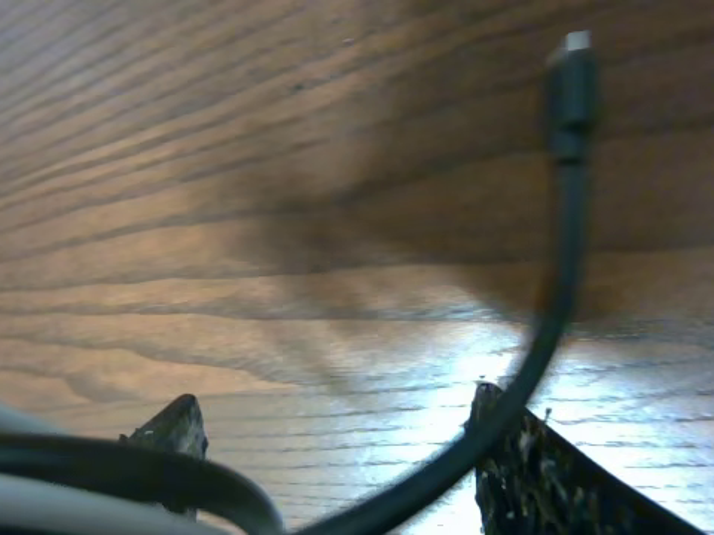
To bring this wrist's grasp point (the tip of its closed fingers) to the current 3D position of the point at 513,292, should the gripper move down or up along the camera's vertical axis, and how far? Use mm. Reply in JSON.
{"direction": "up", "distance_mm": 28}

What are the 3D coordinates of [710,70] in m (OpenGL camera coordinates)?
(0.070, 0.039, -0.100)

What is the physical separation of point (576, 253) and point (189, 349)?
121 millimetres

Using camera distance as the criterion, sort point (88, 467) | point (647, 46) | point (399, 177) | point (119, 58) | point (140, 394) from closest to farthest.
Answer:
1. point (88, 467)
2. point (647, 46)
3. point (399, 177)
4. point (119, 58)
5. point (140, 394)

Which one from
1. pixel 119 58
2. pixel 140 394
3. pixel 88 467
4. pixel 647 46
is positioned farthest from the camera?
pixel 140 394

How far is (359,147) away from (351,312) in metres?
0.04

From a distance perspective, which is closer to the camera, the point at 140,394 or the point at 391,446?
the point at 391,446

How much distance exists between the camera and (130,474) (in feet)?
0.22

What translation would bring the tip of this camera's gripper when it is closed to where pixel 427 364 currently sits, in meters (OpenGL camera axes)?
(0.025, 0.008, -0.036)

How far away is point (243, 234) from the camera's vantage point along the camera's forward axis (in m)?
0.15

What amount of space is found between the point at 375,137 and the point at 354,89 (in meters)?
0.01

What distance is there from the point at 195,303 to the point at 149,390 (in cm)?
4.2

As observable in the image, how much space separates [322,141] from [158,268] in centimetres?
7.4

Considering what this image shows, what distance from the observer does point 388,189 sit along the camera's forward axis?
12.8cm

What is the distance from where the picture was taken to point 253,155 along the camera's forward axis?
140 millimetres

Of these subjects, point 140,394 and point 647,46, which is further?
point 140,394

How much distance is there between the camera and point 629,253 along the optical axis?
110mm

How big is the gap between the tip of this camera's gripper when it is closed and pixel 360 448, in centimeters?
5.2

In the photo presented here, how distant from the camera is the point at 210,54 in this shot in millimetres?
140

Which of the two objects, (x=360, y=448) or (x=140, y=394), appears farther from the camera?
(x=140, y=394)

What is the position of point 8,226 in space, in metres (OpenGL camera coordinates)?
(-0.143, 0.017, -0.187)

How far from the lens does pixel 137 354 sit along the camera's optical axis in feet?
0.56

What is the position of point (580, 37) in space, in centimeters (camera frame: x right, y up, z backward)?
(4.8, 5.0, -10.7)

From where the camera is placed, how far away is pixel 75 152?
0.17 m

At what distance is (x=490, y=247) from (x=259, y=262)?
67 mm

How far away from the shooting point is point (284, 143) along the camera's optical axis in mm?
136

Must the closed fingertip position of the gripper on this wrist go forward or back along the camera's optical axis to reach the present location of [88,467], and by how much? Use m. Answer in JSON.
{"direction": "back", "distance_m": 0.032}
